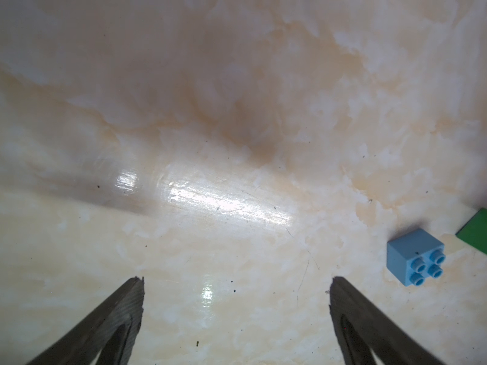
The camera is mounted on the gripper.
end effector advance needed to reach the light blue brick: 0.059 metres
